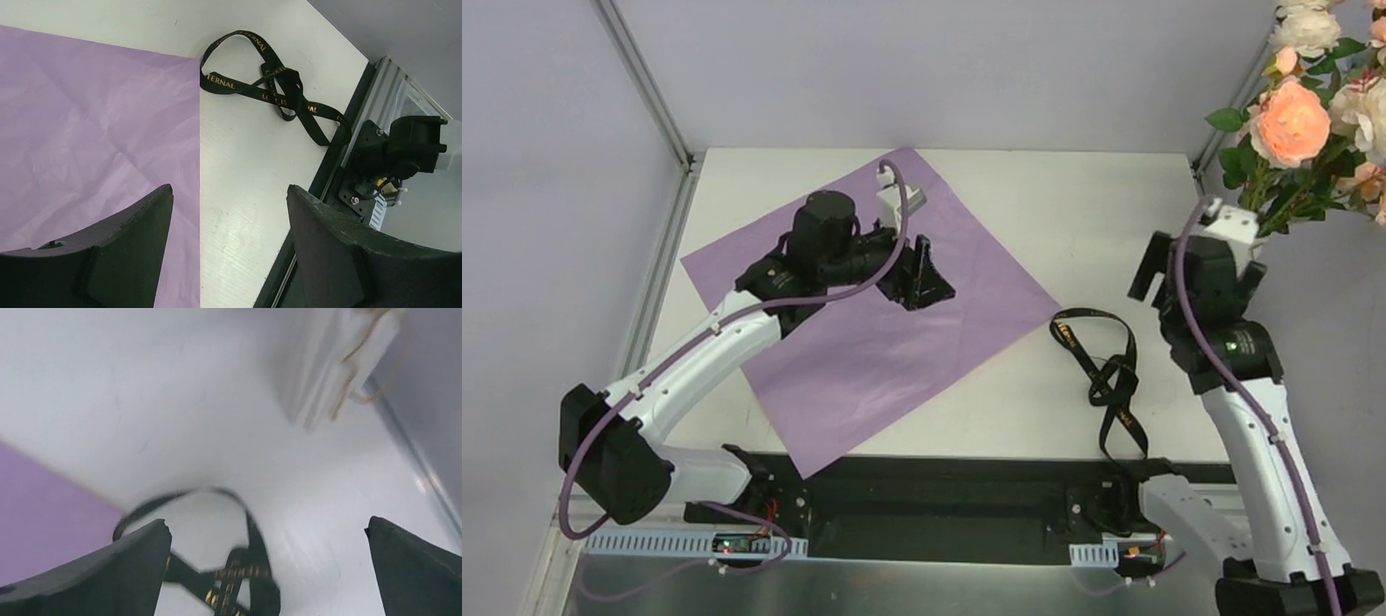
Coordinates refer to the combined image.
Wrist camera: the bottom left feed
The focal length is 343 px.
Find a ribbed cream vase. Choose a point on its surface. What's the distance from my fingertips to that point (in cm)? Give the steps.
Where the fingertips would meet: at (269, 525), depth: about 14.9 cm
Ribbed cream vase: at (340, 350), depth: about 26.5 cm
Ahead = object depth - fingertip depth = 26.5 - 14.9 = 11.6 cm
Right of the fingertips: about 5.5 cm
Down from the fingertips: about -12.2 cm
Distance = sqrt(ahead^2 + right^2 + down^2) = sqrt(11.6^2 + 5.5^2 + (-12.2)^2) = 17.7 cm
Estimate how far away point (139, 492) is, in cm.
39.8
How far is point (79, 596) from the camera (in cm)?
8.0
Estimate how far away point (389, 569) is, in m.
0.124
